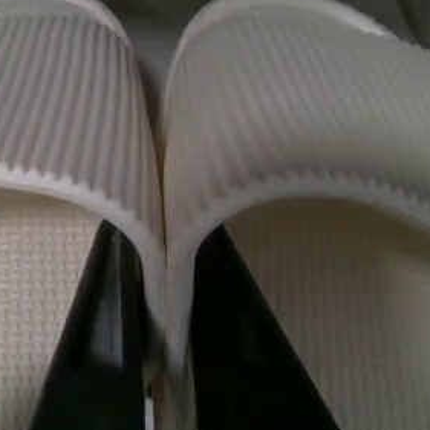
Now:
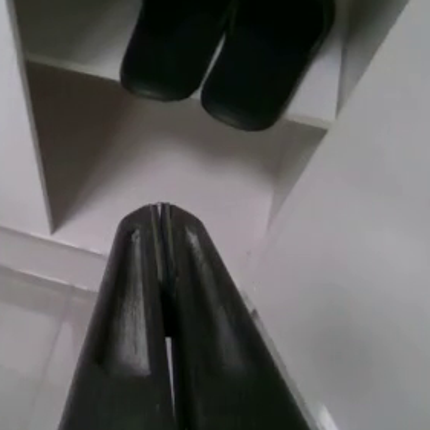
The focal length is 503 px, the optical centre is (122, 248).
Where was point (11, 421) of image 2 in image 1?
out of view
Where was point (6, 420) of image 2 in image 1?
out of view
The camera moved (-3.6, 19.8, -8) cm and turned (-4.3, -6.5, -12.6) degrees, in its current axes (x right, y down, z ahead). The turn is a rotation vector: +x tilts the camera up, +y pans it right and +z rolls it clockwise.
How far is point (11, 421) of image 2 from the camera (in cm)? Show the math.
In image 1: out of view, so can't triangulate
Depth by eye ≈ 73.5 cm
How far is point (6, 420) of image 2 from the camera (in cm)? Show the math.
In image 1: out of view, so can't triangulate
Depth by eye ≈ 73.5 cm
